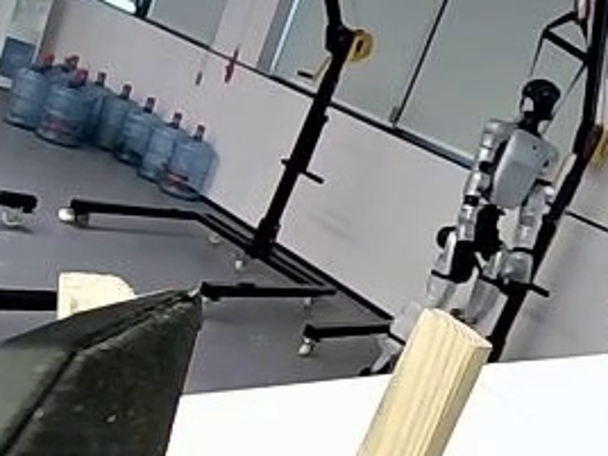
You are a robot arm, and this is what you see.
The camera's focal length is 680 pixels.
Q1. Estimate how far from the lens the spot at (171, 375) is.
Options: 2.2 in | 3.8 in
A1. 3.8 in

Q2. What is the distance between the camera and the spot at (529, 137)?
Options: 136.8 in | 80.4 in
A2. 80.4 in

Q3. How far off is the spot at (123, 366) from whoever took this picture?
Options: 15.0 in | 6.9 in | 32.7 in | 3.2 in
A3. 3.2 in

